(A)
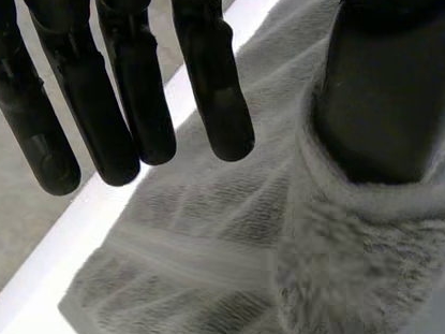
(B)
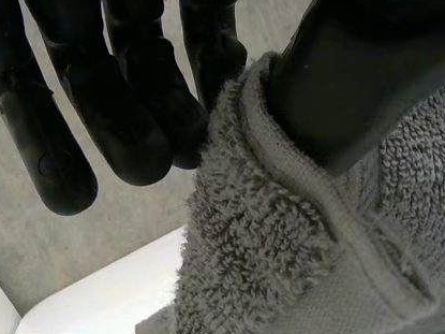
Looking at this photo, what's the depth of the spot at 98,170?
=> approx. 0.638 metres
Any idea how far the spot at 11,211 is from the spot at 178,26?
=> approx. 0.374 metres
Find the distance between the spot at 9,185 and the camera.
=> approx. 0.612 metres
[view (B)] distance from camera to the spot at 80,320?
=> approx. 0.511 metres
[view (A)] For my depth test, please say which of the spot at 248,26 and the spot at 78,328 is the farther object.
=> the spot at 248,26
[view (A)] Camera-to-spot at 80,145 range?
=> approx. 0.643 metres
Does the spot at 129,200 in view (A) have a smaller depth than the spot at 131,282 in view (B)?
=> yep
